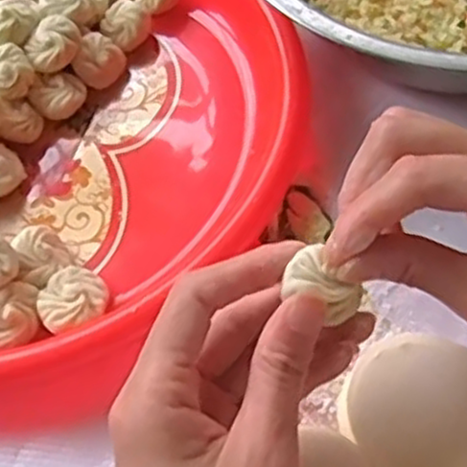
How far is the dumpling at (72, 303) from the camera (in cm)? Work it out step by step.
Endpoints: (37, 314), (103, 281)
Real span ≈ 3.4 cm
Span in the image = sqrt((103 - 37)^2 + (314 - 281)^2) = 74 px
Focal length ≈ 750 px
Depth = focal length * real span / span in the image = 750 * 3.4 / 74 = 34.5 cm
